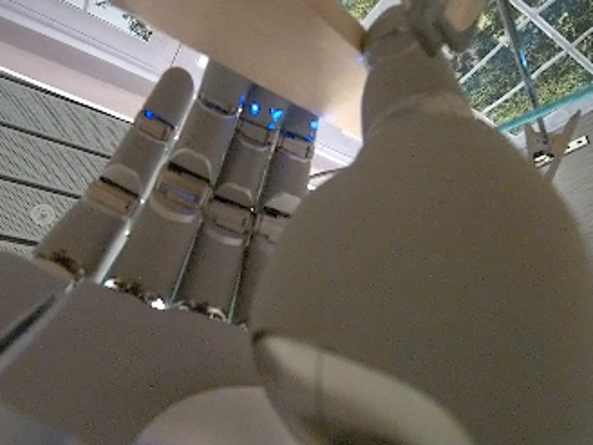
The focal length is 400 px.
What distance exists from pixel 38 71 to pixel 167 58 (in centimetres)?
24.9

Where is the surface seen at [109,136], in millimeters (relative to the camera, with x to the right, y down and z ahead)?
(-709, -301, 1411)

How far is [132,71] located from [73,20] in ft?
0.433

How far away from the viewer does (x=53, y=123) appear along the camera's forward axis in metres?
1.285

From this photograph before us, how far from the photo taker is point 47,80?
70.7 cm

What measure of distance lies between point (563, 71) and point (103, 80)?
0.946 m

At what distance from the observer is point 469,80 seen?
0.904m

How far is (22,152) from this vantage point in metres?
1.189

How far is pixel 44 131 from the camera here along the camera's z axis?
1257 mm

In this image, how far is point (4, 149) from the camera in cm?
115.4

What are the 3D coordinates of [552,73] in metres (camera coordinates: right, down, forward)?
(0.524, -0.291, 0.925)

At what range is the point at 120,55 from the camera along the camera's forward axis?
2.313 ft

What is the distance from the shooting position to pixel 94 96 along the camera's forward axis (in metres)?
0.753

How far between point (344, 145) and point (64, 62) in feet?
2.137

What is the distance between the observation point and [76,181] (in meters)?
1.285

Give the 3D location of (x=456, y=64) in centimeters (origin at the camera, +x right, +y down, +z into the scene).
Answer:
(31.3, -29.6, 85.9)
